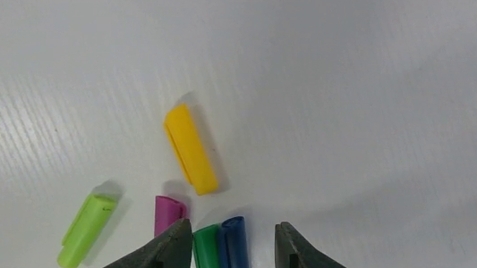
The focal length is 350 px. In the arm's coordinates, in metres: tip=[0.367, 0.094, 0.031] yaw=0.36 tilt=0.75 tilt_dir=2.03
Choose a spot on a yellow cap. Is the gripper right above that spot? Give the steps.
Yellow cap: pixel (179, 126)
Going straight down, the gripper lands at: (242, 219)
Gap right in the image ≈ -0.028 m
Gap up in the image ≈ 0.042 m
Image right, in the arm's axes = (cos(yaw), sin(yaw)) = (cos(0.36), sin(0.36)) = (0.936, 0.352)
Image up, in the arm's axes = (-sin(yaw), cos(yaw)) = (-0.352, 0.936)
Move = gap right * image right + gap up * image up = -0.028 * (0.936, 0.352) + 0.042 * (-0.352, 0.936) = (-0.041, 0.029) m
New position = tip + move = (0.367, 0.094) + (-0.041, 0.029) = (0.326, 0.123) m
Length of the move = sqrt((-0.041)^2 + 0.029^2) = 0.050 m
Lined up (within 0.02 m)? 0.050 >= 0.02, so no
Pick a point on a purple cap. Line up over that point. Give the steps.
Purple cap: pixel (169, 210)
Going straight down, the gripper lands at: (242, 219)
Gap right in the image ≈ -0.034 m
Gap up in the image ≈ 0.003 m
Image right, in the arm's axes = (cos(yaw), sin(yaw)) = (cos(0.36), sin(0.36)) = (0.936, 0.352)
Image up, in the arm's axes = (-sin(yaw), cos(yaw)) = (-0.352, 0.936)
Move = gap right * image right + gap up * image up = -0.034 * (0.936, 0.352) + 0.003 * (-0.352, 0.936) = (-0.033, -0.009) m
New position = tip + move = (0.367, 0.094) + (-0.033, -0.009) = (0.334, 0.085) m
Length of the move = sqrt((-0.033)^2 + (-0.009)^2) = 0.034 m
Lined up already (within 0.02 m)? 0.034 >= 0.02, so no
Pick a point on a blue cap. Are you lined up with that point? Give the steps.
Blue cap: pixel (233, 246)
Going straight down, the gripper lands at: (242, 219)
Gap right in the image ≈ -0.003 m
Gap up in the image ≈ -0.011 m
Image right, in the arm's axes = (cos(yaw), sin(yaw)) = (cos(0.36), sin(0.36)) = (0.936, 0.352)
Image up, in the arm's axes = (-sin(yaw), cos(yaw)) = (-0.352, 0.936)
Move = gap right * image right + gap up * image up = -0.003 * (0.936, 0.352) + (-0.011) * (-0.352, 0.936) = (0.001, -0.011) m
New position = tip + move = (0.367, 0.094) + (0.001, -0.011) = (0.368, 0.083) m
Length of the move = sqrt(0.001^2 + (-0.011)^2) = 0.011 m
Lined up (within 0.02 m)? 0.011 < 0.02, so yes
